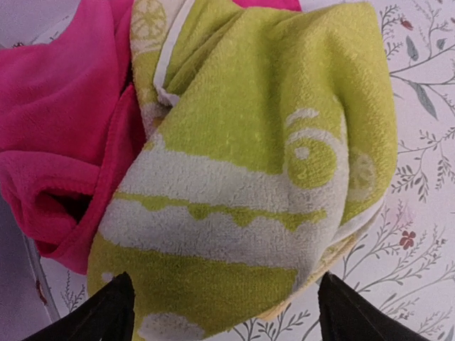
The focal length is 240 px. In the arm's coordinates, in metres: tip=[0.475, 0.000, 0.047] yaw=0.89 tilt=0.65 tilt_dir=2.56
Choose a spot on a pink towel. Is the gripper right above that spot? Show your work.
Pink towel: at (72, 129)
Where the gripper would land: (228, 284)
Gap right in the picture ~ -0.084 m
Gap up in the picture ~ 0.075 m
Picture right, in the arm's axes = (cos(yaw), sin(yaw)) = (cos(0.89), sin(0.89)) = (0.629, 0.777)
Picture up, in the arm's axes = (-sin(yaw), cos(yaw)) = (-0.777, 0.629)
Move = gap right * picture right + gap up * picture up = -0.084 * (0.629, 0.777) + 0.075 * (-0.777, 0.629) = (-0.111, -0.018) m
Target = tip + move = (0.475, 0.000) + (-0.111, -0.018) = (0.364, -0.018) m
Distance to move = sqrt((-0.111)**2 + (-0.018)**2) = 0.112 m
Lined up (within 0.02 m)? 0.112 >= 0.02, so no
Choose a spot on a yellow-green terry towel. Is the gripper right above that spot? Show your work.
Yellow-green terry towel: at (261, 175)
Where the gripper would land: (228, 284)
Gap right in the picture ~ 0.015 m
Gap up in the picture ~ 0.051 m
Picture right, in the arm's axes = (cos(yaw), sin(yaw)) = (cos(0.89), sin(0.89)) = (0.629, 0.777)
Picture up, in the arm's axes = (-sin(yaw), cos(yaw)) = (-0.777, 0.629)
Move = gap right * picture right + gap up * picture up = 0.015 * (0.629, 0.777) + 0.051 * (-0.777, 0.629) = (-0.030, 0.044) m
Target = tip + move = (0.475, 0.000) + (-0.030, 0.044) = (0.445, 0.044) m
Distance to move = sqrt((-0.030)**2 + 0.044**2) = 0.053 m
Lined up (within 0.02 m)? 0.053 >= 0.02, so no
